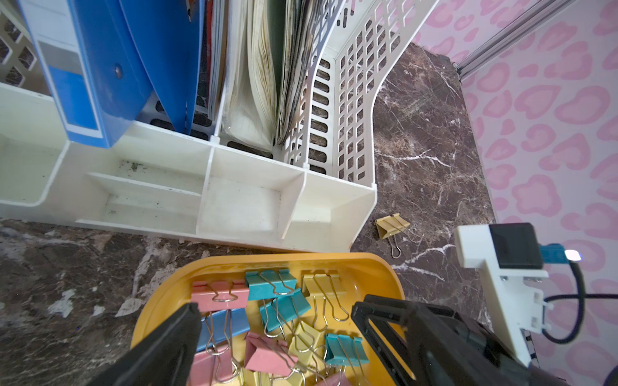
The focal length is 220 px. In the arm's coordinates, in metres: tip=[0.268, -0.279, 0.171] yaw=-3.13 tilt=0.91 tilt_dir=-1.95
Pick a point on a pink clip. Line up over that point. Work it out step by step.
Pink clip: pixel (269, 361)
Going straight down, the gripper lands at: (242, 295)
Offset right in the picture ≈ 0.027 m
Offset up in the picture ≈ -0.051 m
Picture right, in the arm's axes = (cos(yaw), sin(yaw)) = (cos(-3.13), sin(-3.13)) = (-1.000, -0.012)
Picture up, in the arm's axes = (-sin(yaw), cos(yaw)) = (0.012, -1.000)
Move = offset right × picture right + offset up × picture up = 0.027 × (-1.000, -0.012) + (-0.051) × (0.012, -1.000) = (-0.028, 0.051) m
Target = tip + move = (0.268, -0.279) + (-0.028, 0.051) = (0.240, -0.228) m
Length of the move = √((-0.028)² + 0.051²) = 0.058 m
Lined up before moving (within 0.02 m)? 0.058 ≥ 0.02, so no
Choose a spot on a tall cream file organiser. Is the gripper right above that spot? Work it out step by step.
Tall cream file organiser: pixel (249, 189)
Going straight down, the gripper lands at: (242, 295)
Offset right in the picture ≈ -0.001 m
Offset up in the picture ≈ 0.099 m
Picture right, in the arm's axes = (cos(yaw), sin(yaw)) = (cos(-3.13), sin(-3.13)) = (-1.000, -0.012)
Picture up, in the arm's axes = (-sin(yaw), cos(yaw)) = (0.012, -1.000)
Move = offset right × picture right + offset up × picture up = -0.001 × (-1.000, -0.012) + 0.099 × (0.012, -1.000) = (0.002, -0.099) m
Target = tip + move = (0.268, -0.279) + (0.002, -0.099) = (0.270, -0.378) m
Length of the move = √(0.002² + (-0.099)²) = 0.099 m
Lined up (within 0.02 m)? 0.099 ≥ 0.02, so no
